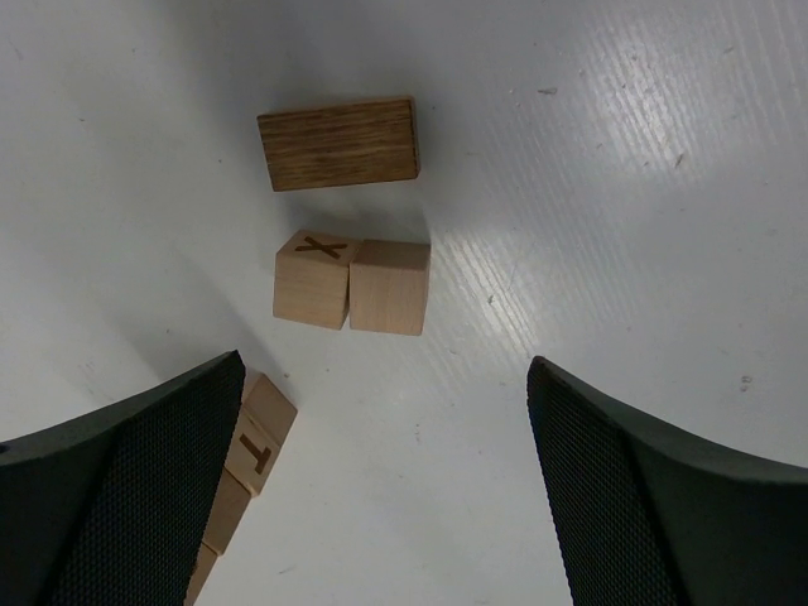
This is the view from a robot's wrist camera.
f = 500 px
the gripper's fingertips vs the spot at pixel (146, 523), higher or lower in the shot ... higher
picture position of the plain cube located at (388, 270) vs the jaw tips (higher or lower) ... higher
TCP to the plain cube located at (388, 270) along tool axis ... 5.2cm
